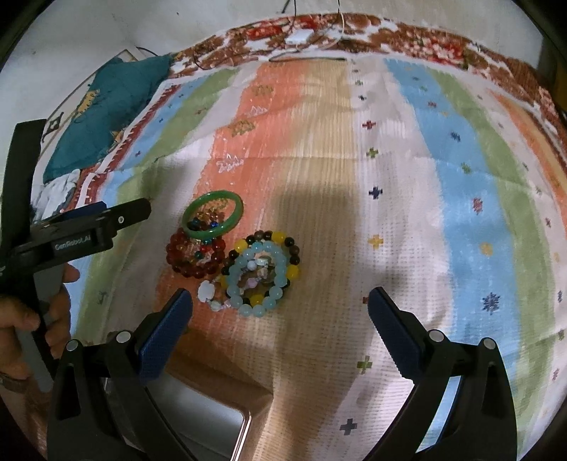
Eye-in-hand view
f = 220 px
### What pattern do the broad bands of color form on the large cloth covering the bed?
Stripes

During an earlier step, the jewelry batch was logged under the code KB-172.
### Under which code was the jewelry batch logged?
KB-172

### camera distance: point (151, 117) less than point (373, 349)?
no

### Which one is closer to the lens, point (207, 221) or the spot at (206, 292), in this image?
the spot at (206, 292)

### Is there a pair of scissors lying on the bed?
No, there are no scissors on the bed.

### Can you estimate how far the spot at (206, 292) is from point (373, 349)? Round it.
~16 centimetres

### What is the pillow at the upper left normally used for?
Resting or supporting the head

